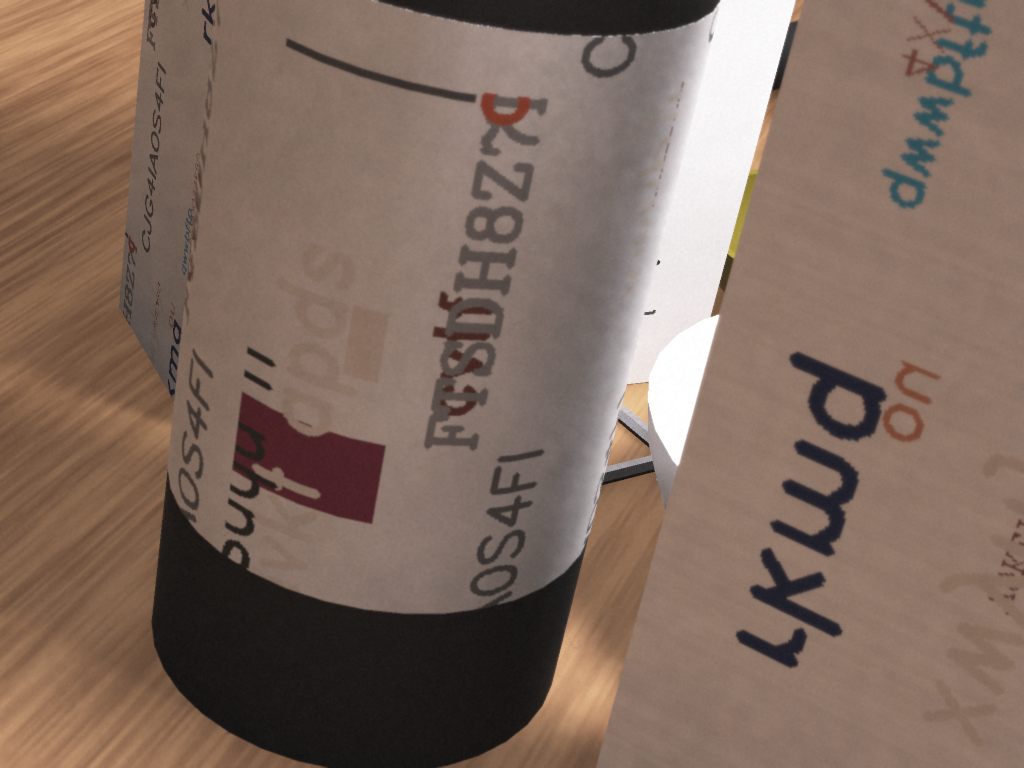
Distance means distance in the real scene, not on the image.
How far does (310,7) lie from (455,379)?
0.07 metres

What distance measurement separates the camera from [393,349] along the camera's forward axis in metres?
0.31

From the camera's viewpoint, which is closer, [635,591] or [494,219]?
[494,219]

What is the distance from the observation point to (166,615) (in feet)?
1.22

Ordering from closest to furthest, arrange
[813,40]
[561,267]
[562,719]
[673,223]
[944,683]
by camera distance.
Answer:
1. [813,40]
2. [944,683]
3. [561,267]
4. [562,719]
5. [673,223]

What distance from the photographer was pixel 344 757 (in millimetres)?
359

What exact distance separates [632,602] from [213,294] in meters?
0.14

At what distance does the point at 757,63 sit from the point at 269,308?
0.20 m

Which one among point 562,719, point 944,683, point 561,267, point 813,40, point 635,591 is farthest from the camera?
point 635,591

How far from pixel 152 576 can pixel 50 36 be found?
31.9 centimetres

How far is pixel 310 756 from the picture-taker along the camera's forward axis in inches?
14.15

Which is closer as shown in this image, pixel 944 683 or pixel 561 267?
pixel 944 683

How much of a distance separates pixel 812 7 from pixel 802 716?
115 mm

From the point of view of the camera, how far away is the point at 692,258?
500mm

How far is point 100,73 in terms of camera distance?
63.9 cm

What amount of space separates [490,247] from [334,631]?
0.279 ft

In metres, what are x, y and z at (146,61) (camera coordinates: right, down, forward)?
(-0.092, -0.081, 0.460)

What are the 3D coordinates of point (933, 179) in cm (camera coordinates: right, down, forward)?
(5.9, -2.8, 25.4)

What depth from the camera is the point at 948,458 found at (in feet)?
0.88

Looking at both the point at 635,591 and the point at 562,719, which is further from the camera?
the point at 635,591

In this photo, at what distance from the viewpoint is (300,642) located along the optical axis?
1.138 ft

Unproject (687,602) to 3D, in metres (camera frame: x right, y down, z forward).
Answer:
(0.029, 0.036, 0.302)

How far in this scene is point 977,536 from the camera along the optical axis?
0.27 metres
